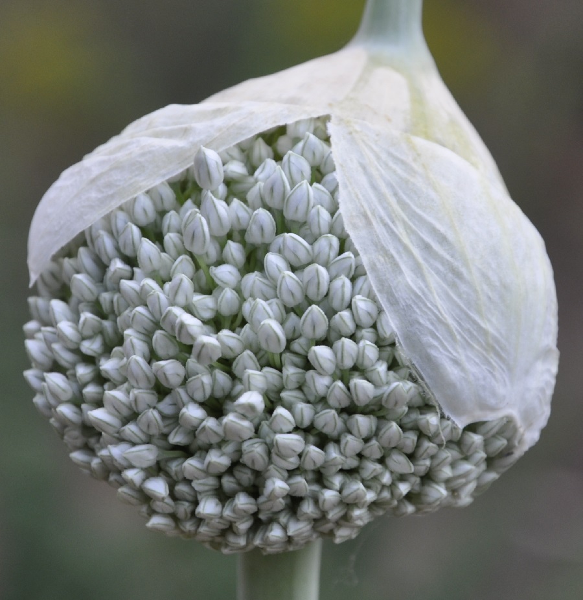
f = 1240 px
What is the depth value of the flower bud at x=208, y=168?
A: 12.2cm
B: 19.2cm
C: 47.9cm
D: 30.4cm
A
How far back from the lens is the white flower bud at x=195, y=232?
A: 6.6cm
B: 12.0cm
B
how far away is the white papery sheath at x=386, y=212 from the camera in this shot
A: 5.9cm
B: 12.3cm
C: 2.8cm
B
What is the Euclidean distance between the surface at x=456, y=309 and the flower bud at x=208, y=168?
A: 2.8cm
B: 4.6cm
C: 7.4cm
A
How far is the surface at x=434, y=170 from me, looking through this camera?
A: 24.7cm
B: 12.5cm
B
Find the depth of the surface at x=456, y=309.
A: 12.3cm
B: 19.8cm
A
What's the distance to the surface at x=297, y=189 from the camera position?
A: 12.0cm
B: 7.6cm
A
